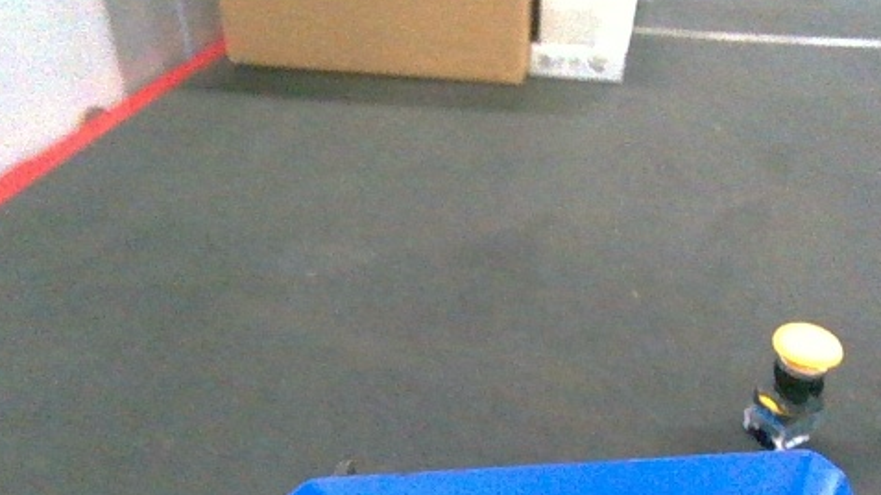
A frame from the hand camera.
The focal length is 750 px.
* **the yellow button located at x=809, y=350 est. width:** 3.7 centimetres
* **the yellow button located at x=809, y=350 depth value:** 45.2 centimetres
